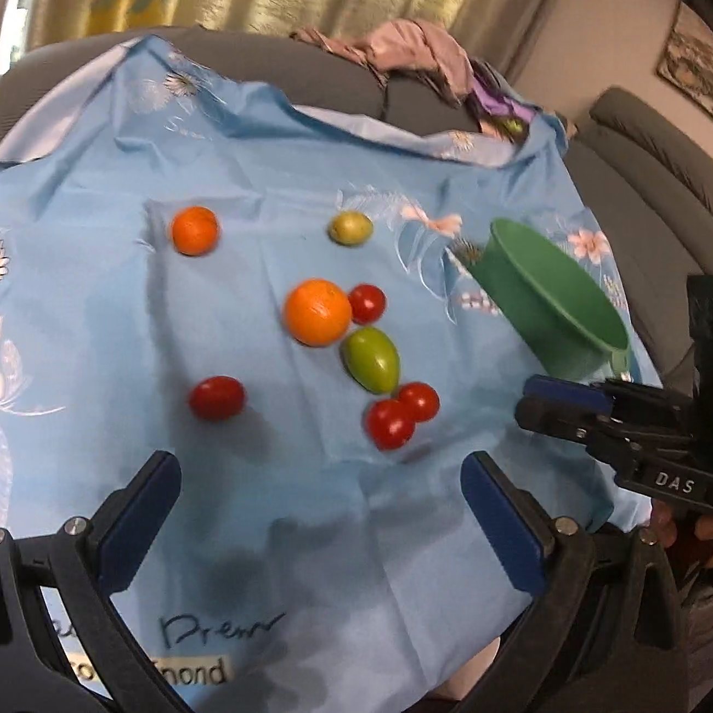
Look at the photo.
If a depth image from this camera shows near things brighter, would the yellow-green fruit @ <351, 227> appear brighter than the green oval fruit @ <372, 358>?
No.
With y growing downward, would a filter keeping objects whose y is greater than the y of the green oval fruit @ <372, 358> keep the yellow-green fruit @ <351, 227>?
No.
